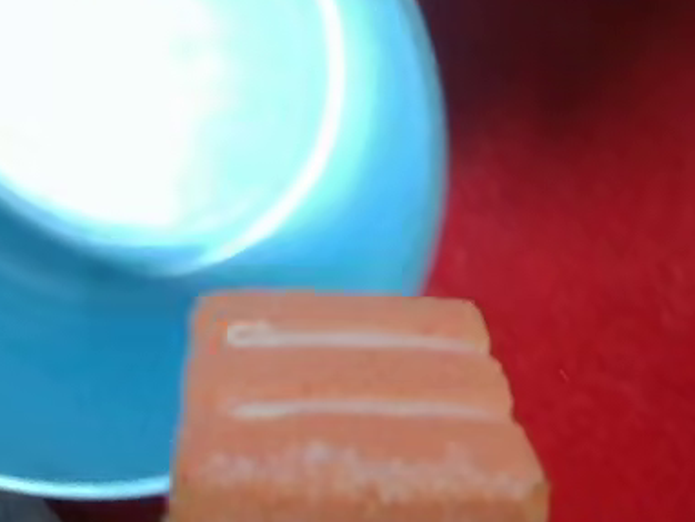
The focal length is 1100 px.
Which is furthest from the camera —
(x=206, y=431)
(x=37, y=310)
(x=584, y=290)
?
(x=584, y=290)

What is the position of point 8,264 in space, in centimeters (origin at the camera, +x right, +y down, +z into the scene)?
(-6.7, 0.1, 21.7)

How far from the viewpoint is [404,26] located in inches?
6.21

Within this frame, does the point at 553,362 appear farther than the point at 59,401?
Yes

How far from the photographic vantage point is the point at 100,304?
0.221 m

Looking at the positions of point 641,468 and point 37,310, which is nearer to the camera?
point 37,310

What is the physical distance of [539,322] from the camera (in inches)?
9.36

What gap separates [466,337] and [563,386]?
0.499 feet

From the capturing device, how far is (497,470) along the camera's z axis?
0.259ft

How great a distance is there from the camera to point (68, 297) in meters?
0.220

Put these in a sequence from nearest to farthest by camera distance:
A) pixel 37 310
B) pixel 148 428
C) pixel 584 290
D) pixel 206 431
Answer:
pixel 206 431
pixel 148 428
pixel 37 310
pixel 584 290

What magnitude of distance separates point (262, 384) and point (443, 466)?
0.017m

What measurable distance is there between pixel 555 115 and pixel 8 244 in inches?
4.35

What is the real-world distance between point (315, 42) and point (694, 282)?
94mm

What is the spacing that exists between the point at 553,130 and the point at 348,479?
0.155 m

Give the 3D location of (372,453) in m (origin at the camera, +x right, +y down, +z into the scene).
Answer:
(0.002, 0.014, 0.079)

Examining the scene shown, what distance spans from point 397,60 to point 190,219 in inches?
2.60

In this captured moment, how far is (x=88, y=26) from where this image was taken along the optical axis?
20.5cm

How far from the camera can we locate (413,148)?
0.169 m

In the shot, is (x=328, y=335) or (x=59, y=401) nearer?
(x=328, y=335)

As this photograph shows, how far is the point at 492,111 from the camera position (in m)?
0.219

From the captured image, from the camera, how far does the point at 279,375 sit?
0.292 feet

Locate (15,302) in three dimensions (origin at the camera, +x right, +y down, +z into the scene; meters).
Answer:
(-0.065, 0.008, 0.213)
